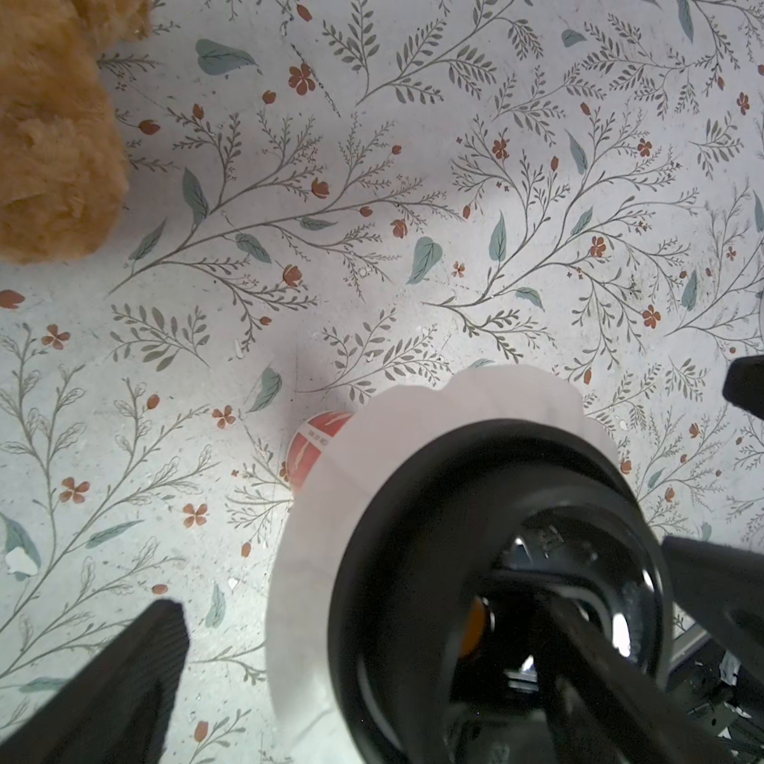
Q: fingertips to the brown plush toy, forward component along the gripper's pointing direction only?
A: approximately 11.6 centimeters
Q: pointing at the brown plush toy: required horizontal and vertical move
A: left 12.7 centimeters; up 8.8 centimeters
